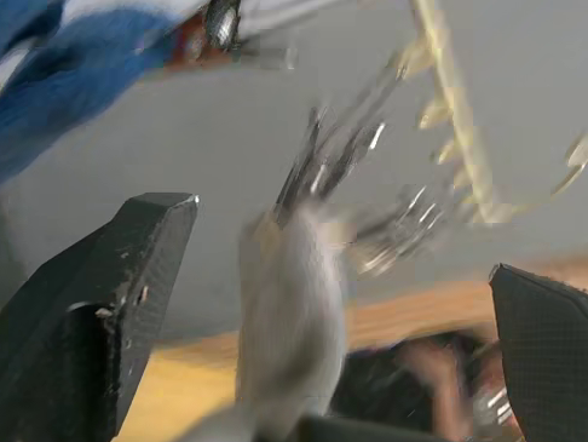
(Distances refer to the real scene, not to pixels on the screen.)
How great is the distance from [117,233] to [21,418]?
31 millimetres

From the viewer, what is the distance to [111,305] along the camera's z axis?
6.4 centimetres

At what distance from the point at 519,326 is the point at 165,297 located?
2.74 inches

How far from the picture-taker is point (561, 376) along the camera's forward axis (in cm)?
7.9

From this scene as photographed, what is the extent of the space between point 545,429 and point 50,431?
0.080m

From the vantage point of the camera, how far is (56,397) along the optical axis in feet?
0.201

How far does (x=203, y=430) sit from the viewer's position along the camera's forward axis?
71mm

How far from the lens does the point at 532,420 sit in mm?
87

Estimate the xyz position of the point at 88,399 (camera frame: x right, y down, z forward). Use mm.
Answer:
(-29, 25, 69)

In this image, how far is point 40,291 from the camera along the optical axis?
0.212ft

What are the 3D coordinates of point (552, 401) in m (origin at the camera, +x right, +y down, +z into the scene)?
(0.046, 0.032, 0.081)

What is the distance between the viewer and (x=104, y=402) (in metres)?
0.070

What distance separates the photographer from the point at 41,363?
58 millimetres

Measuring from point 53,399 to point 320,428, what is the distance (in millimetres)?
34

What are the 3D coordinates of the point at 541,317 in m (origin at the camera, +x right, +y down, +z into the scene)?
(0.047, 0.018, 0.087)

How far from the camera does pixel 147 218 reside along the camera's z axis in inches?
3.22

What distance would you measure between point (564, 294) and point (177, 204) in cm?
7.3
